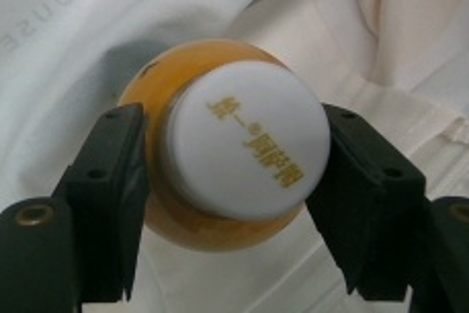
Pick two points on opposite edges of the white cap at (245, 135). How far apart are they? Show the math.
Real size ≈ 3.1 cm
Edges: (245, 62), (245, 219)
Apparent size = 219 − 62 = 157 px
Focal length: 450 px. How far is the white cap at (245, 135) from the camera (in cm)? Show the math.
Depth = focal length × real size ÷ apparent size = 450 × 3.1 ÷ 157 = 8.9 cm
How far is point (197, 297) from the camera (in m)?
0.210
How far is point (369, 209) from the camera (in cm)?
7.5
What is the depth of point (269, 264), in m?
0.191
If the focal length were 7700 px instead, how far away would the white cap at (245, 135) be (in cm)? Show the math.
Depth = focal length × real size ÷ apparent size = 7700 × 3.1 ÷ 157 = 152.0 cm
